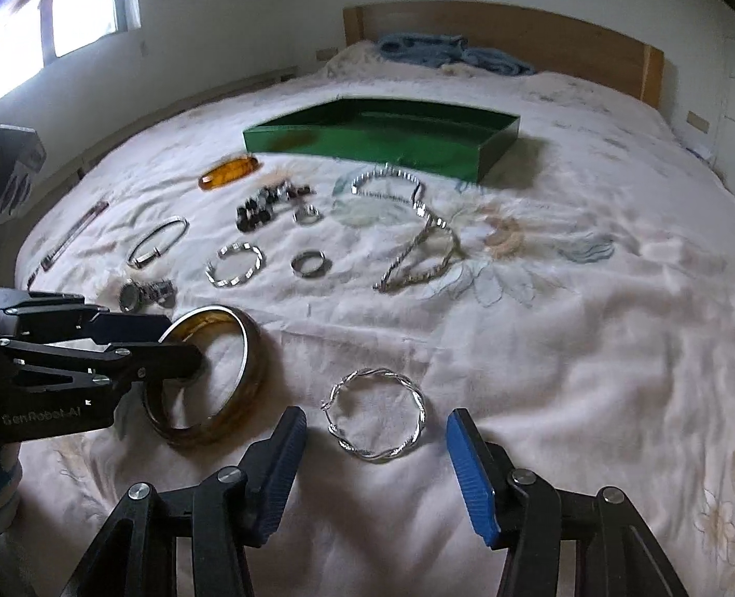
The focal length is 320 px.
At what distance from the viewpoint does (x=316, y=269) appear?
180 millimetres

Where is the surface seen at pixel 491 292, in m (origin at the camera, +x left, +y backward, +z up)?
(-0.062, -0.153, 0.004)

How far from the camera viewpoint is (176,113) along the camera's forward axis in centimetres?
125.7

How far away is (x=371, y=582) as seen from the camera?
73 mm

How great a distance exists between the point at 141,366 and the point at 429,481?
130 millimetres

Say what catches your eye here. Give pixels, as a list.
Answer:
- twisted silver hoop (377, 418)

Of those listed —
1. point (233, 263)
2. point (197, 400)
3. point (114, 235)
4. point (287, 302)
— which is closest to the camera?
point (197, 400)

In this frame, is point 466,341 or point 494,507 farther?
point 466,341

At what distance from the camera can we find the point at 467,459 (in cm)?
8.0

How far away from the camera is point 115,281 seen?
0.207m

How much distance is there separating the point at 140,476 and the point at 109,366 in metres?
0.054

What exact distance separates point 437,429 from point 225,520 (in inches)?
3.25

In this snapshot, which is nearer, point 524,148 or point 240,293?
point 240,293

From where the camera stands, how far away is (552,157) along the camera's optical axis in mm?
301

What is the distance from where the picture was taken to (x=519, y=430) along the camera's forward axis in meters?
0.104

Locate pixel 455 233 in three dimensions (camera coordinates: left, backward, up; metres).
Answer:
(-0.054, -0.193, 0.042)

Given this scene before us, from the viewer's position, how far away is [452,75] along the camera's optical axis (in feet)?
3.825

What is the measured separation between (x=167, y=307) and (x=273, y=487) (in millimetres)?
155
